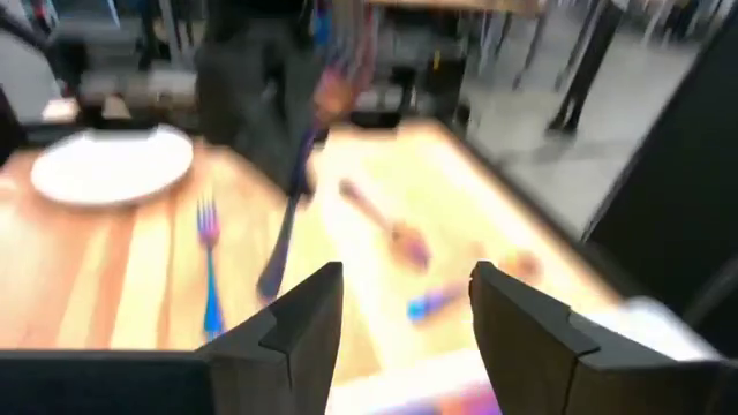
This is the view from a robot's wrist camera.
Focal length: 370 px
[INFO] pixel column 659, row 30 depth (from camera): 4.773m.
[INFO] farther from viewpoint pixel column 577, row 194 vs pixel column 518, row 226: Pixel column 577, row 194.
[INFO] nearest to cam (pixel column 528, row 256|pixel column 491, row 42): Pixel column 528, row 256.
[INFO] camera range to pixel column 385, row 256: 0.465m.
